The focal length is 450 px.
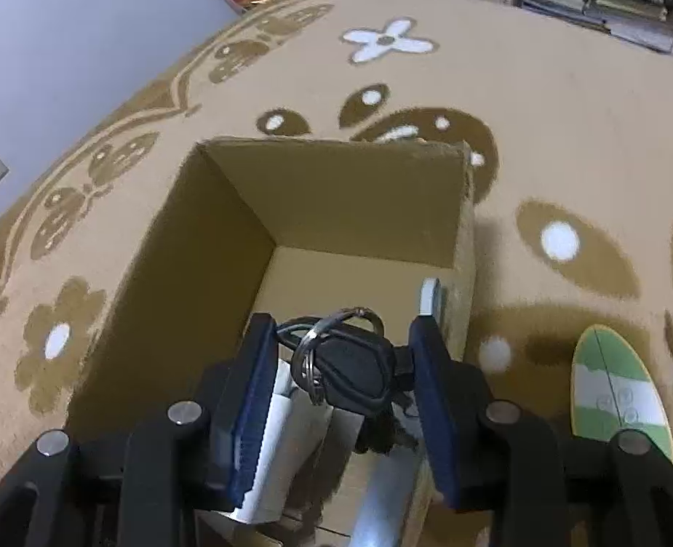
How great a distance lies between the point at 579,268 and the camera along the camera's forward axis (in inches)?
9.59

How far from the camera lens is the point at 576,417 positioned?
20.0 centimetres

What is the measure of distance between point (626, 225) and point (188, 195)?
264 millimetres

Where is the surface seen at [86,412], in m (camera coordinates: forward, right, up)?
(0.174, -0.111, -0.066)

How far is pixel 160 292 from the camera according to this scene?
212 mm

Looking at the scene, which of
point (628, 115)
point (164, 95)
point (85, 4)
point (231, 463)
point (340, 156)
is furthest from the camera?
point (85, 4)

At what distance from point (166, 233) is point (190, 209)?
21 millimetres

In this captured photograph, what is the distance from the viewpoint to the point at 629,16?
75.9cm

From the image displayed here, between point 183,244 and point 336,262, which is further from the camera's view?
point 336,262

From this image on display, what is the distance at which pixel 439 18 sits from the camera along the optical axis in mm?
421

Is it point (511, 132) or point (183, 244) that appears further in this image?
point (511, 132)

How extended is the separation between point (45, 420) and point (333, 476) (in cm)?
23.4

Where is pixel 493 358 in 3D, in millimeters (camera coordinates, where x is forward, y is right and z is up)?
(238, 87, -49)

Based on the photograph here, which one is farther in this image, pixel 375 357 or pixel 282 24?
pixel 282 24

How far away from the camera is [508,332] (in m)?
0.24

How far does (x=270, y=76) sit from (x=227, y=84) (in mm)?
54

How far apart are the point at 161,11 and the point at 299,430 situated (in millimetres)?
1284

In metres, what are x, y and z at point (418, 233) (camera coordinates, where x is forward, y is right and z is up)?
(0.243, 0.045, 0.022)

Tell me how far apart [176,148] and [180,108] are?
91 mm

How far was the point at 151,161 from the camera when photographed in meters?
0.42

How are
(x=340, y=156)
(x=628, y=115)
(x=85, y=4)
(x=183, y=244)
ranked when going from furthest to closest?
(x=85, y=4) > (x=628, y=115) > (x=183, y=244) > (x=340, y=156)

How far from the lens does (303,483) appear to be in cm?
22.9

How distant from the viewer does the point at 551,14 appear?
2.882 ft
